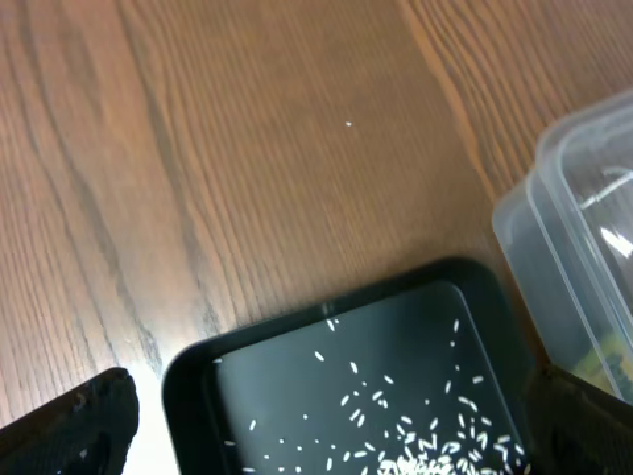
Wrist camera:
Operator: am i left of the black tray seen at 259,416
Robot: Nope
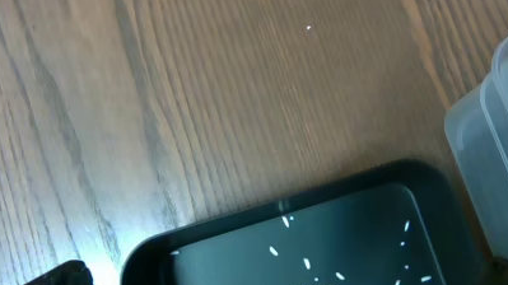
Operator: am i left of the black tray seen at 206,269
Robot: Nope
